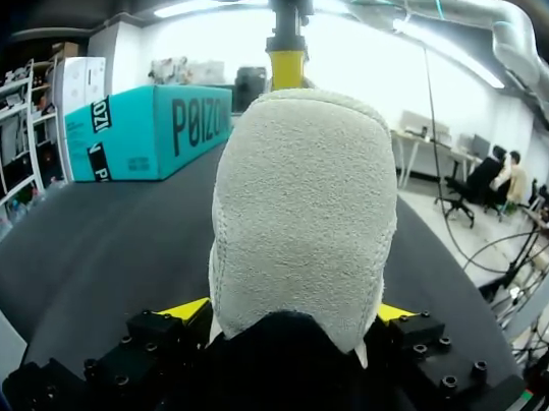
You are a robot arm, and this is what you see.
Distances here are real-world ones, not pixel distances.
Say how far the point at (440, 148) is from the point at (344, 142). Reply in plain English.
That's roughly 368.6 centimetres.
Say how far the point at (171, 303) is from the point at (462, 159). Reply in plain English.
That's roughly 423.5 centimetres.
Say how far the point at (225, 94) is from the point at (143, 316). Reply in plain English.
That's roughly 61.3 centimetres.
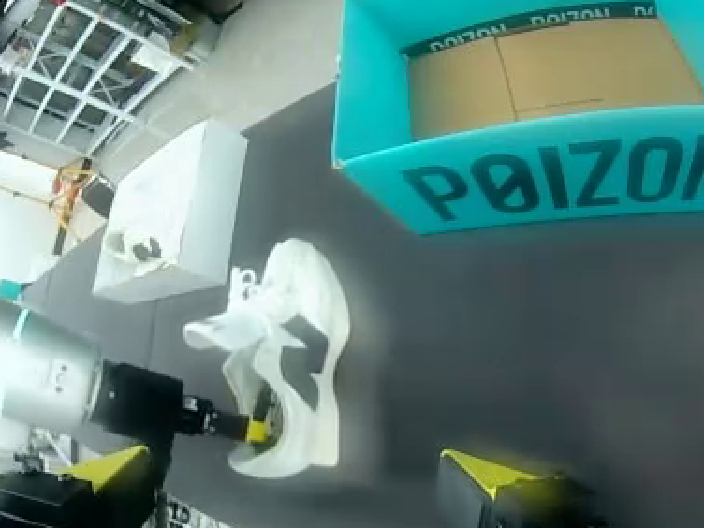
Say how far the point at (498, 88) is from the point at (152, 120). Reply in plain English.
That's roughly 376.6 centimetres.
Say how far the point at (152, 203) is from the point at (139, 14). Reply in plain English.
That's roughly 290.1 centimetres.
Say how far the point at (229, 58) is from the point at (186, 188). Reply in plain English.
That's roughly 258.3 centimetres.
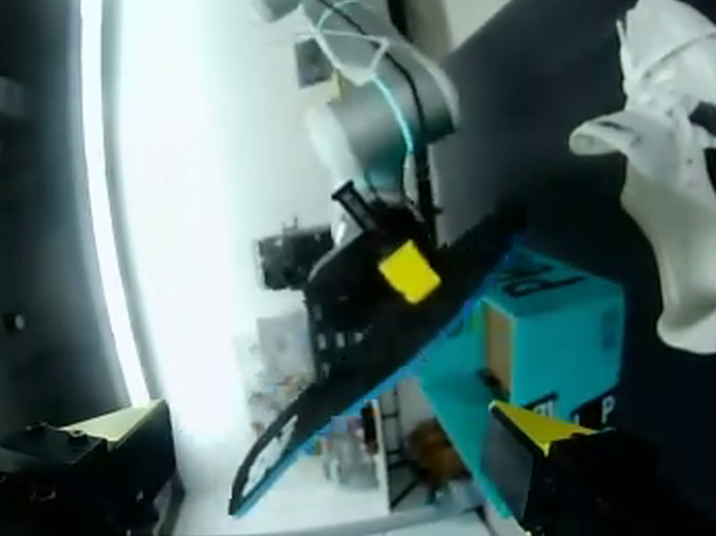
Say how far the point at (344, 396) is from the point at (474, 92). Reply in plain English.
That's roughly 67.5 centimetres.
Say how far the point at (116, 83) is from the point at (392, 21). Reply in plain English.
That's roughly 227.5 centimetres.
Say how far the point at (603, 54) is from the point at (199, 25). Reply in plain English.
That's roughly 331.3 centimetres.
